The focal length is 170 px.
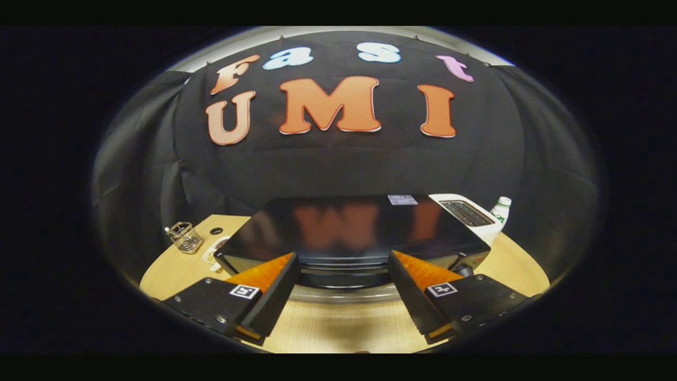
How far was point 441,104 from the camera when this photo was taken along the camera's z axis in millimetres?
593

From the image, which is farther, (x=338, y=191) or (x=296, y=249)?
(x=338, y=191)

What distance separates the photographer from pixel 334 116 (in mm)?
668

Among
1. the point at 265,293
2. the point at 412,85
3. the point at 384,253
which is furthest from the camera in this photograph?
the point at 412,85

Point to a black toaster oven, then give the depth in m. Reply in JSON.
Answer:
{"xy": [348, 227], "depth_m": 0.252}

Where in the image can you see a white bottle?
(500, 209)

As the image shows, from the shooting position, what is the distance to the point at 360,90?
0.62 m

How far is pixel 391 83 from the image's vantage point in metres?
0.59

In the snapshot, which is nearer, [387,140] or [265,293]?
[265,293]

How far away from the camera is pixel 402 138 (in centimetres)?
67.3

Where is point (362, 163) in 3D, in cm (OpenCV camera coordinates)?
(9.8, -13.1, 72.6)

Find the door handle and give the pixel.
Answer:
(344, 294)

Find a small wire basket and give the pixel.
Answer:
[185,237]

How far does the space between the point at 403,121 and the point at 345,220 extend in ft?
1.97

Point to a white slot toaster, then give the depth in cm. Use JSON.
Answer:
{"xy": [467, 214], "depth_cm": 34.9}

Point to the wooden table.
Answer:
[340, 329]

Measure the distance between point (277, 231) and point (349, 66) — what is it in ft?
2.54

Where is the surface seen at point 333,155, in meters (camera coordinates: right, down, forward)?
(-0.023, -0.170, 0.726)

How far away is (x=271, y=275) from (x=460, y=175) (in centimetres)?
87.3

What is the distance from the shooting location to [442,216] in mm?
263

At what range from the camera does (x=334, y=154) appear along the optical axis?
0.72m

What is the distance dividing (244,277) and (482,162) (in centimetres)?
98.1

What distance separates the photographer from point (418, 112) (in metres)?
0.62
